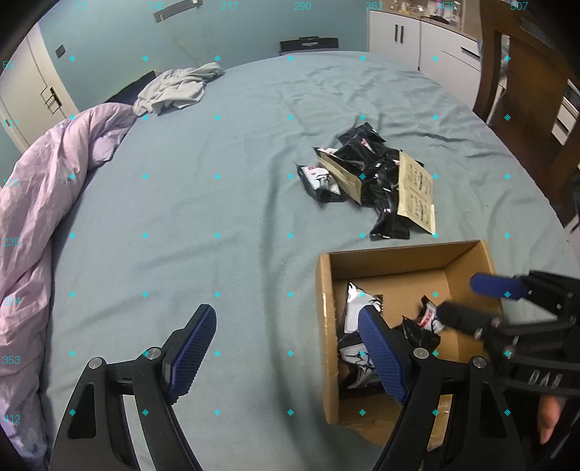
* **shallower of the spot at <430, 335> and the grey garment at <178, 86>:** spot at <430, 335>
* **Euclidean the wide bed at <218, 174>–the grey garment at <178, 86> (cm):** 47.5
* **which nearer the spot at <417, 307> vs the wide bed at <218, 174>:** spot at <417, 307>
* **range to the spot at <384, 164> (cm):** 26.5
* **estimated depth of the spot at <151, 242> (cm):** 28.7
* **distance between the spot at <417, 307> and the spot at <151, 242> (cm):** 36.1
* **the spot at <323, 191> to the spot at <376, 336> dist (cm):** 21.3
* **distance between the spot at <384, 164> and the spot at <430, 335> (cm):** 21.7
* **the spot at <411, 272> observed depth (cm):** 23.2
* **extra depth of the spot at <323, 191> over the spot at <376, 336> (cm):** 18.3
